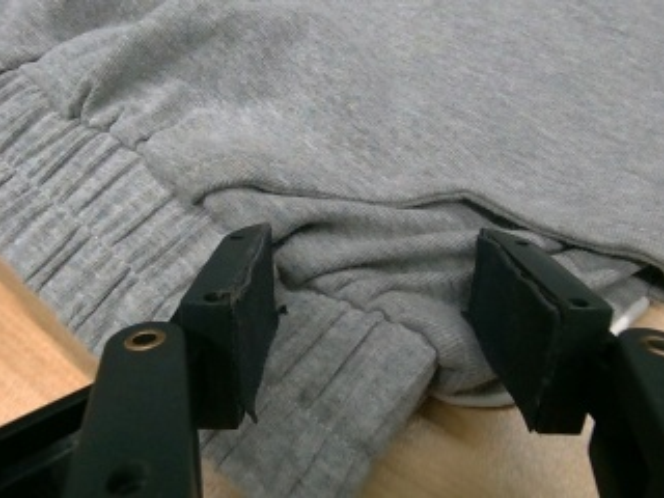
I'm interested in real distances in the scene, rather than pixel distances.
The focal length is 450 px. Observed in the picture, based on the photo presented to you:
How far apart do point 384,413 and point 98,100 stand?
5.16 inches

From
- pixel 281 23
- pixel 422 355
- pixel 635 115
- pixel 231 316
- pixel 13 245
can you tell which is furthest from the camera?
pixel 281 23

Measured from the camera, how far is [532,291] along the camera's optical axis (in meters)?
0.076

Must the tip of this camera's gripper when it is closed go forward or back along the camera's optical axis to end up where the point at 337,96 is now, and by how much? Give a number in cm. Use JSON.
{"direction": "forward", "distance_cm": 3.2}

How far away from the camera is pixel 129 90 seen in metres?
0.151

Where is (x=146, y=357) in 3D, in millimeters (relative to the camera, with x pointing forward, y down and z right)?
(63, 15, -26)

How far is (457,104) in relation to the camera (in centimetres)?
14.2

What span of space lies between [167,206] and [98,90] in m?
0.056

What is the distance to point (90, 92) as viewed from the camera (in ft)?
0.484

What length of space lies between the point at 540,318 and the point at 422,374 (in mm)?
29

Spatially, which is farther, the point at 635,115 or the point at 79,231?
the point at 635,115

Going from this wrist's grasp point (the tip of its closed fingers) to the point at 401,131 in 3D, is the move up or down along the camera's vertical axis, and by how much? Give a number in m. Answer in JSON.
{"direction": "up", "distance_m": 0.042}

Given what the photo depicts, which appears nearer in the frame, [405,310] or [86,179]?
[405,310]

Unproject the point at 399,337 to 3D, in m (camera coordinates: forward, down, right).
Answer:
(0.097, 0.019, 0.015)

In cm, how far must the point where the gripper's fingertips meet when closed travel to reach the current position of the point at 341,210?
1.8

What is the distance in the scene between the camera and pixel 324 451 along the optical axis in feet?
0.290

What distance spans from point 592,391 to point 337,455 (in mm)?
47

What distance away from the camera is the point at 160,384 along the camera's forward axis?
0.192ft

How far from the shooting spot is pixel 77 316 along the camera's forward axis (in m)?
0.103

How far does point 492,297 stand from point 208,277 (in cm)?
5.5

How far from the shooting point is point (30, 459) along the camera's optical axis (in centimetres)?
6.2

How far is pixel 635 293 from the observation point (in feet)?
0.345

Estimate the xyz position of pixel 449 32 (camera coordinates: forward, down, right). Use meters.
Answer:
(0.162, -0.078, 0.042)

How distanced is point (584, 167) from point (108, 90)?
0.149 m

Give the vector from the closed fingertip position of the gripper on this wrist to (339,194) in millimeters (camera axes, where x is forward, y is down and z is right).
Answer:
(4, -21, -8)

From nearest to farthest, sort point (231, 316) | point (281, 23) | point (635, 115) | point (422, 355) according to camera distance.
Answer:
1. point (231, 316)
2. point (422, 355)
3. point (635, 115)
4. point (281, 23)
